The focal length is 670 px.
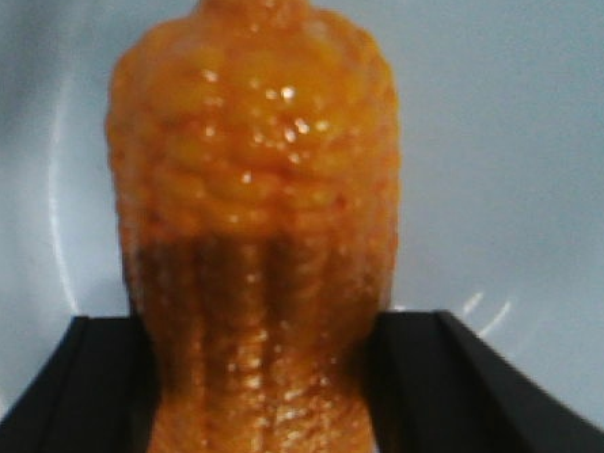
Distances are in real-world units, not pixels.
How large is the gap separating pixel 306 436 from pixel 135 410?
32 mm

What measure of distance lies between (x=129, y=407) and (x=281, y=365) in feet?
0.082

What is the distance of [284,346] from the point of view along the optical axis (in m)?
0.104

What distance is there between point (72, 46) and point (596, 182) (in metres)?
0.099

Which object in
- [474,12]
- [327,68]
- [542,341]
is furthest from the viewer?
[542,341]

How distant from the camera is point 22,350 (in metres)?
0.150

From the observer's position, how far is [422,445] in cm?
8.6

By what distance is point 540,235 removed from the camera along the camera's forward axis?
13.0 cm

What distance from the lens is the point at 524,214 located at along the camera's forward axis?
0.423ft

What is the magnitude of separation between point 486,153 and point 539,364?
1.77 inches

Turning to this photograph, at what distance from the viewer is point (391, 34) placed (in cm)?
11.8

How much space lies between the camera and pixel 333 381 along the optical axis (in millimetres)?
110

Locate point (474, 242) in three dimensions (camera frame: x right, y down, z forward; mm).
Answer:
(33, 3, 132)

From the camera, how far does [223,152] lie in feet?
0.293

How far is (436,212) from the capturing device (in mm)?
130

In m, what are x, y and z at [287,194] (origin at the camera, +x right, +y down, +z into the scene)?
(-0.002, -0.004, 0.093)

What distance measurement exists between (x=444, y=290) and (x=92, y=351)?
71 millimetres

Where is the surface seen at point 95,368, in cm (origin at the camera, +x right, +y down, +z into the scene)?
(-2.9, 2.0, 9.5)

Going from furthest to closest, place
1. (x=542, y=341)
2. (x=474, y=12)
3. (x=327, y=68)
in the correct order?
1. (x=542, y=341)
2. (x=474, y=12)
3. (x=327, y=68)

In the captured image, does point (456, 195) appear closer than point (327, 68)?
No

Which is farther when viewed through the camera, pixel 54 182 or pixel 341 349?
pixel 54 182
